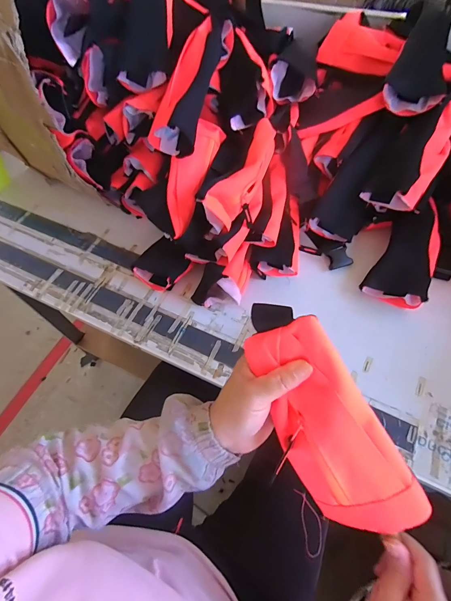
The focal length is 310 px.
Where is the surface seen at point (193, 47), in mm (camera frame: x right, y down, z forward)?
(-52, -411, 507)

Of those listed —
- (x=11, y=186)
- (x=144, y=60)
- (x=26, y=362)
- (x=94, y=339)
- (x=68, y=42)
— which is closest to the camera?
(x=68, y=42)

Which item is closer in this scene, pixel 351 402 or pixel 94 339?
pixel 351 402

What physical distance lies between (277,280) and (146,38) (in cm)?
48.8

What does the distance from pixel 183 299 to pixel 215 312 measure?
0.07 m

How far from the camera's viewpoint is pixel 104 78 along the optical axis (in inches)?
22.00

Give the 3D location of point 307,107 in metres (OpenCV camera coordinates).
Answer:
(0.201, -0.471, 0.762)

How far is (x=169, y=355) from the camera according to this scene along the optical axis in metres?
0.54

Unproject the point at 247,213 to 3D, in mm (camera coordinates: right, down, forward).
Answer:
(37, -147, 530)

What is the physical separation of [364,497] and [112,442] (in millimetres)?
250

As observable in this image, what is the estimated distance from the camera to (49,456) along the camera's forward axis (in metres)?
0.30

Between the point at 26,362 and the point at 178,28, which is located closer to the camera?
the point at 178,28

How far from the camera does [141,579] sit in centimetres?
27.0

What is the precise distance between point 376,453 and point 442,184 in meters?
0.57

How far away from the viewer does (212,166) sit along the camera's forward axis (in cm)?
55.3

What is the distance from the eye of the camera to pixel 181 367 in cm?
53.1

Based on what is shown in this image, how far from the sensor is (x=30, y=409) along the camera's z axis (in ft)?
4.00

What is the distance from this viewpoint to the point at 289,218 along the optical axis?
23.61 inches

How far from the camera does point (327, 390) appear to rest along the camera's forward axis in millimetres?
273

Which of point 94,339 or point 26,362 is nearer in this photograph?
point 94,339

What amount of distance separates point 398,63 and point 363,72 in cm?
9.9

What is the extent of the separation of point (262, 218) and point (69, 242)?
41.8 cm

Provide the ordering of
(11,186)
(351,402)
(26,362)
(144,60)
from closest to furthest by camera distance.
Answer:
(351,402) < (144,60) < (11,186) < (26,362)
